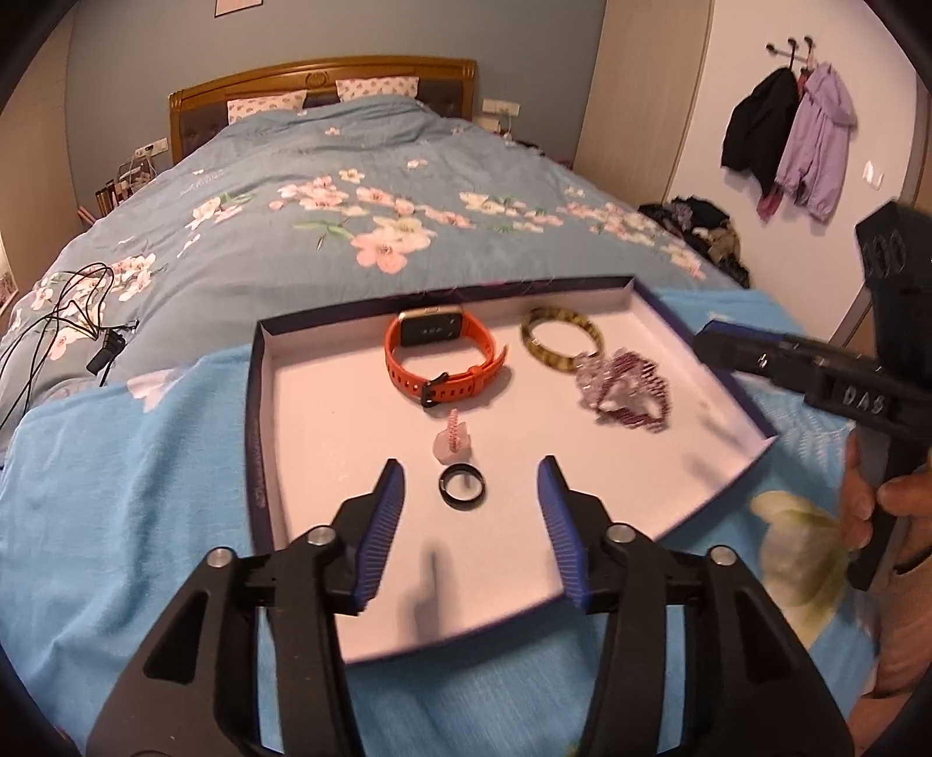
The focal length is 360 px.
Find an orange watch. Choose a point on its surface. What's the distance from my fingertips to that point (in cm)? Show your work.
Where the fingertips would meet: at (469, 469), depth: about 13.1 cm
Orange watch: at (448, 321), depth: about 22.3 cm
Ahead = object depth - fingertip depth = 22.3 - 13.1 = 9.2 cm
Right of the fingertips: about -1.4 cm
Down from the fingertips: about -6.8 cm
Total distance = sqrt(ahead^2 + right^2 + down^2) = sqrt(9.2^2 + (-1.4)^2 + (-6.8)^2) = 11.5 cm
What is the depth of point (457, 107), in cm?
164.8
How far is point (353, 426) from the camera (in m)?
0.18
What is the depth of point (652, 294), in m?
0.27
